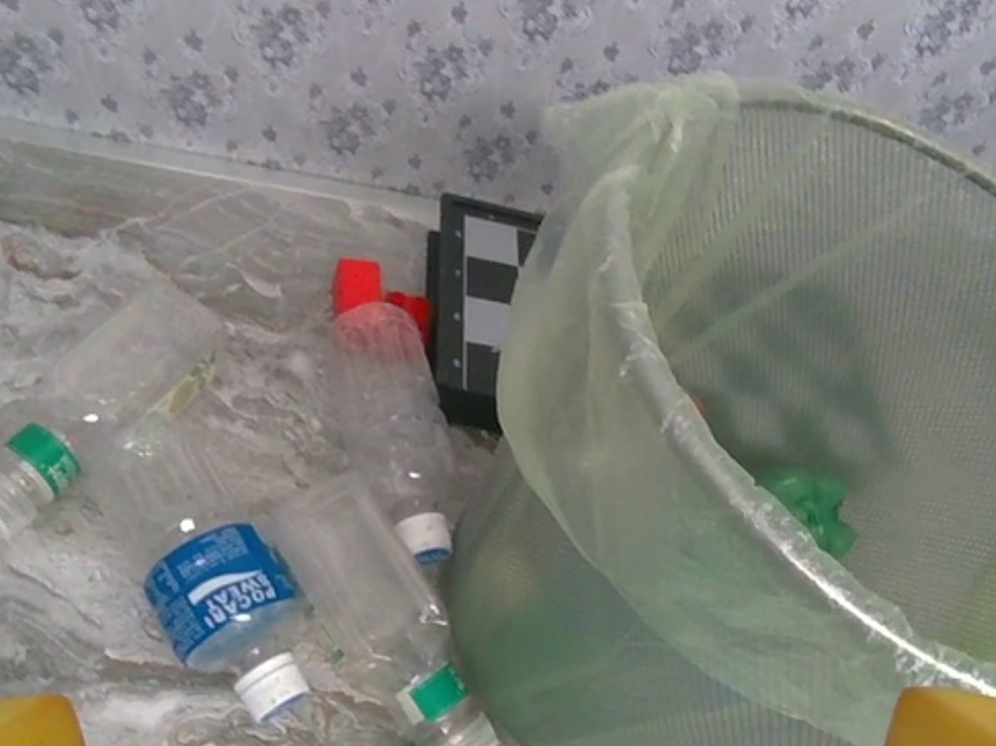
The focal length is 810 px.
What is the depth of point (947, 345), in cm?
39.2
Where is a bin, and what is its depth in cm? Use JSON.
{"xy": [624, 640], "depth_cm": 30.0}
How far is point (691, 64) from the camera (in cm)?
59.8
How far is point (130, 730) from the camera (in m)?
0.39
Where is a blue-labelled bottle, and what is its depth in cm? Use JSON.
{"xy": [224, 597], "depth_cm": 37.8}
